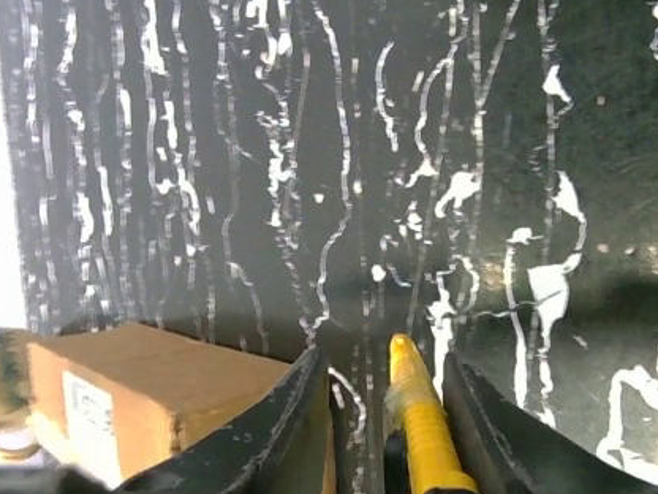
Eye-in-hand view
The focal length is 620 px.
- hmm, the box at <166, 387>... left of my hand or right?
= left
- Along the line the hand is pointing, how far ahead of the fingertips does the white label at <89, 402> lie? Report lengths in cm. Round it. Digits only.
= 8
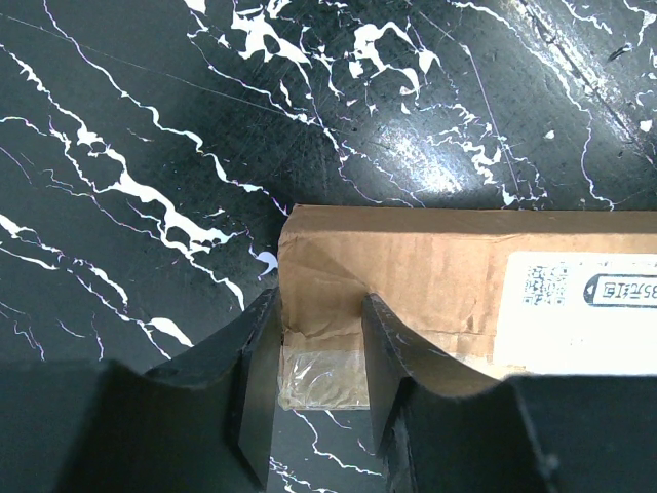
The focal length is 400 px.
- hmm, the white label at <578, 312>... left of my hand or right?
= right
